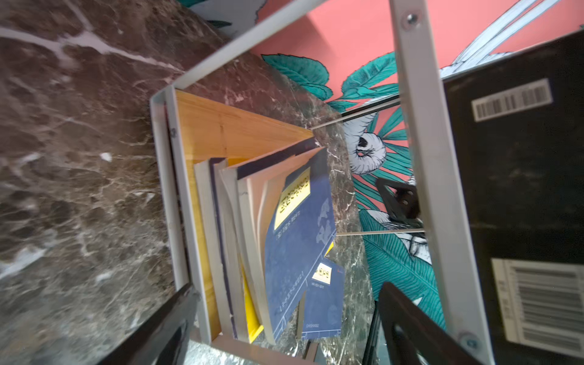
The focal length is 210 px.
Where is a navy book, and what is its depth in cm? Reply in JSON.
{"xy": [301, 233], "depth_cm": 21.8}
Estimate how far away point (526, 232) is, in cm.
9.9
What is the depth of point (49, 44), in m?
0.139
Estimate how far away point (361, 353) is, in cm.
57.0
